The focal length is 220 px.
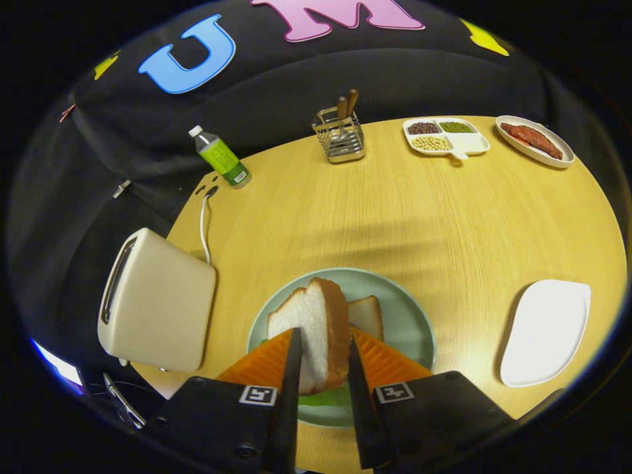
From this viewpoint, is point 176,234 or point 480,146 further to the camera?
point 176,234

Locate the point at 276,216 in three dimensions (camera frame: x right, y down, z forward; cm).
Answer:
(-7.2, -4.2, 38.2)

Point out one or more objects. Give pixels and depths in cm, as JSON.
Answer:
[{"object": "plate", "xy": [409, 309], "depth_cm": 18.4}, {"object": "bread slice", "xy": [312, 332], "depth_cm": 12.4}]

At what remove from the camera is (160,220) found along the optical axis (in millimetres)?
805

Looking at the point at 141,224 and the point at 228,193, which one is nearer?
the point at 228,193

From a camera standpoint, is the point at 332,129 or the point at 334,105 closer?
the point at 332,129

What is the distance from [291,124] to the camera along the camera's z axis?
0.57m

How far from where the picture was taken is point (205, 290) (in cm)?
28.9

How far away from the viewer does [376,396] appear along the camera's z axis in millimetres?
59

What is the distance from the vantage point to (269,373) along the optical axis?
0.272ft

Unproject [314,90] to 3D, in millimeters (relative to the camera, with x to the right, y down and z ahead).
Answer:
(-9, -458, 457)

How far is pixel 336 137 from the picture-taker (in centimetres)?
37.1

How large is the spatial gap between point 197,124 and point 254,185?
391mm

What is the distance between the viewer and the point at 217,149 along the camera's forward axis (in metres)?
0.43

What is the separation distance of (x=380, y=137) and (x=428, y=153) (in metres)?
0.15

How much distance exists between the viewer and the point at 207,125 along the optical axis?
0.56 metres

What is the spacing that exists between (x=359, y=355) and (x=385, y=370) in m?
0.02

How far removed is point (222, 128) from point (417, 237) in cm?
68.1
